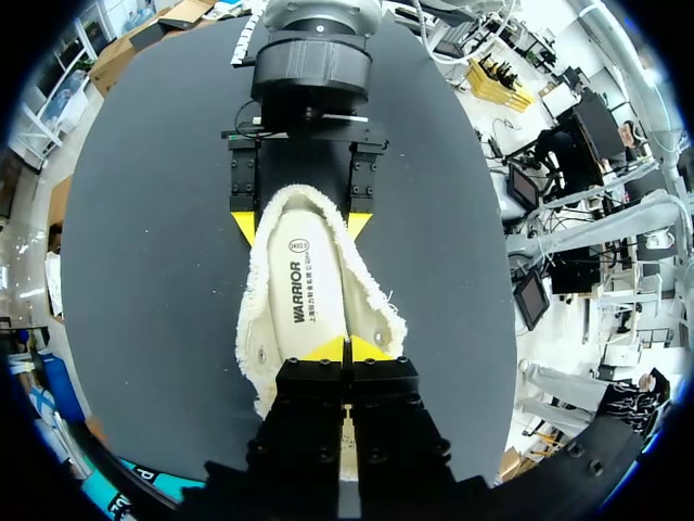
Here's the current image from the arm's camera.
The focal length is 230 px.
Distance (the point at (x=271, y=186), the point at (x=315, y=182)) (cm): 4.4
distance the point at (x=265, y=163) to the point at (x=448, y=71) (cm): 177.1
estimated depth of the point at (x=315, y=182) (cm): 22.4
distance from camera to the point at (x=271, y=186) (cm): 21.4
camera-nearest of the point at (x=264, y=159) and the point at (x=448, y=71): point at (x=264, y=159)
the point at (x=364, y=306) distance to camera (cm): 13.5
